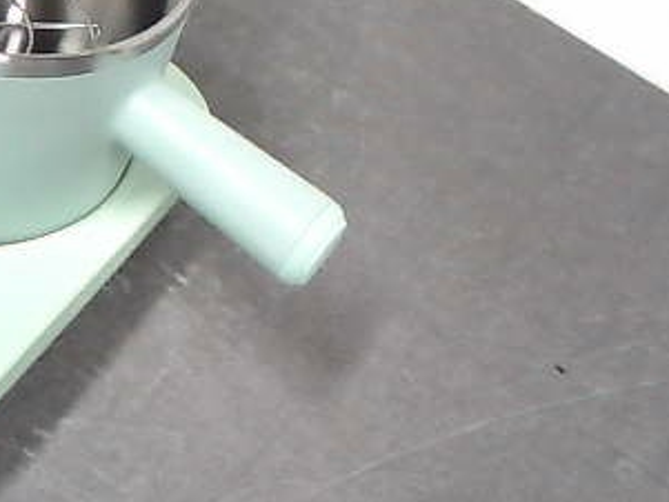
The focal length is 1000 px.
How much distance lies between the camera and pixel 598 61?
71.1 centimetres

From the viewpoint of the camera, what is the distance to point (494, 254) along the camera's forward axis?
0.545 meters

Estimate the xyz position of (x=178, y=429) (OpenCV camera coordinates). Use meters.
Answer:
(-0.062, 0.072, 0.395)

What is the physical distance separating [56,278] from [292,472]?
128mm

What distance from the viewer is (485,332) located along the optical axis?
0.505 meters

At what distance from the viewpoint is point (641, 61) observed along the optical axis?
2.370ft

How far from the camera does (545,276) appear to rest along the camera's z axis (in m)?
0.550

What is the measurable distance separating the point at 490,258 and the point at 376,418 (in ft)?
0.444

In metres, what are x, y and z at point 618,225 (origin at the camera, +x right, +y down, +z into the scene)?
(0.160, -0.013, 0.605)

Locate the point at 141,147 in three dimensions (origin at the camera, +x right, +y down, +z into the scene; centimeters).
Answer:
(-6.4, -3.5, 33.3)

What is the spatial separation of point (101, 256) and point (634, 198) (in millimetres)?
372

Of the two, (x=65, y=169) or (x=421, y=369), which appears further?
(x=421, y=369)

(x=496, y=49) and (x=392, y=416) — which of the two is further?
(x=496, y=49)

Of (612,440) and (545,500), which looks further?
(612,440)

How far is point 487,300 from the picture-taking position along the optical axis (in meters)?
0.520

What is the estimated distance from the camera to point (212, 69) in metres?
0.545

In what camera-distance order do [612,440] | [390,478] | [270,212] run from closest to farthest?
[270,212] < [390,478] < [612,440]

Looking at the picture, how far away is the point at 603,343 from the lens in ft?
1.753

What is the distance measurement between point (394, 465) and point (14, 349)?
0.591ft

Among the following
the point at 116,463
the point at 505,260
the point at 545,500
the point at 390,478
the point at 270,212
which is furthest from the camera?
the point at 505,260

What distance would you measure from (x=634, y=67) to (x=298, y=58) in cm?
26.3

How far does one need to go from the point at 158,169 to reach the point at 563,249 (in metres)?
0.296

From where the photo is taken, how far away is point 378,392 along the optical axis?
452 mm
